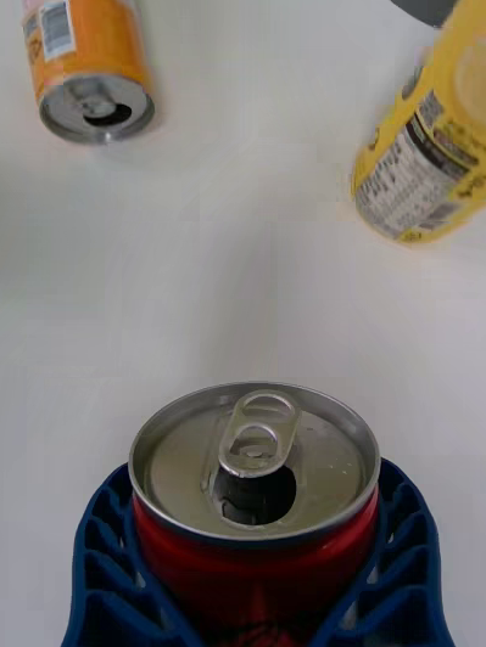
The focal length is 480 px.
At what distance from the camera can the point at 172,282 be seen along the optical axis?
234 mm

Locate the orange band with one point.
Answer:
(83, 27)

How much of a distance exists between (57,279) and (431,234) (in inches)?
7.16

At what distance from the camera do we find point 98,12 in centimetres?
20.1

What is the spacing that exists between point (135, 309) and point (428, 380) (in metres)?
0.148

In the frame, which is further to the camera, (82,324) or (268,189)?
(268,189)

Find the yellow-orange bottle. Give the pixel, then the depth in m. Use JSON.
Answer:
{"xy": [465, 118], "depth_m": 0.153}

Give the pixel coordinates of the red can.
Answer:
(252, 495)

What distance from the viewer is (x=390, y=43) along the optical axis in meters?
0.274

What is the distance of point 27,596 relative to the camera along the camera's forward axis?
0.666 ft

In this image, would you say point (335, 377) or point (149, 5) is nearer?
point (335, 377)

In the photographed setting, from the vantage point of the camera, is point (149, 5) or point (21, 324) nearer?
point (21, 324)

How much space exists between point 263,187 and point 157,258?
67 millimetres

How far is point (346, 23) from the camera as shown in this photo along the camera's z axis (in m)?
0.274

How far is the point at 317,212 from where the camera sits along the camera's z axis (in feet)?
0.814

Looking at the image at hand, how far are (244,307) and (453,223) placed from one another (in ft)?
0.349

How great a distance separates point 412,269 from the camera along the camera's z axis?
247 mm

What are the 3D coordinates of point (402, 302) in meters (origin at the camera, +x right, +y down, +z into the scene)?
(0.082, -0.011, 0.243)

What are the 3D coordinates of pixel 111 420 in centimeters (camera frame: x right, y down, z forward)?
(-5.9, 4.3, 21.9)

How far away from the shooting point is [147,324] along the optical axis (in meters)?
0.229
